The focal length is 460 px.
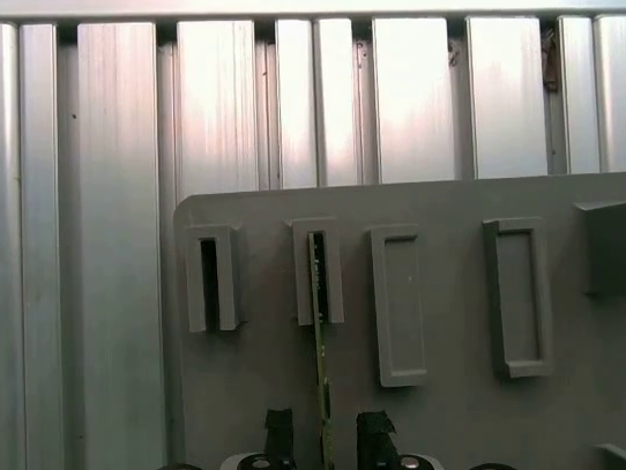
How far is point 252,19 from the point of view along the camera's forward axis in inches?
7.43

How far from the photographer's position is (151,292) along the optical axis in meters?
0.176

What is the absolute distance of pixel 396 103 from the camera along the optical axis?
19.0 cm

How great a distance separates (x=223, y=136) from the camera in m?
0.184

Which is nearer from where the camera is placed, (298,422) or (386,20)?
(298,422)

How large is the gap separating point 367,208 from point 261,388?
79mm

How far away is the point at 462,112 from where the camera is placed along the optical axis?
0.194m

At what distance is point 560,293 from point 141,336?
0.165m

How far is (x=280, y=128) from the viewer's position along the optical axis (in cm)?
18.6

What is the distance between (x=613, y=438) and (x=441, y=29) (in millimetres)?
177

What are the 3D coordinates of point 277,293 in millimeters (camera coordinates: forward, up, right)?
(171, -22, -13)

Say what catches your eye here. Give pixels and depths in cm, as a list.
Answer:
- grey holder block (319, 271): 15.6 cm

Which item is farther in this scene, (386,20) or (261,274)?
(386,20)

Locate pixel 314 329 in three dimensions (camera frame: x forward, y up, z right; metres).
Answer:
(0.167, -0.035, 0.001)

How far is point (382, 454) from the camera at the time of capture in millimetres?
121

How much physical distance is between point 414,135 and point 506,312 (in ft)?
0.255

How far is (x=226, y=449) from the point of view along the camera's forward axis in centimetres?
16.7
